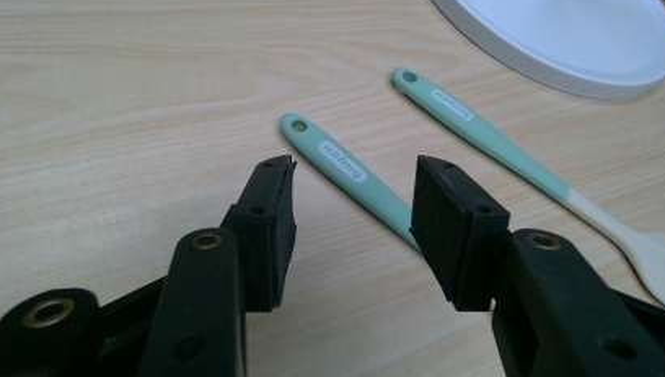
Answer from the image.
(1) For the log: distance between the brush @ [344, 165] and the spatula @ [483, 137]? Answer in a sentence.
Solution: The distance is about 77 mm.
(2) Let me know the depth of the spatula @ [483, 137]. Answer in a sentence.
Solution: It's roughly 177 mm from the lens.
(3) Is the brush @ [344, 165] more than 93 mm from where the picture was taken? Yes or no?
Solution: yes
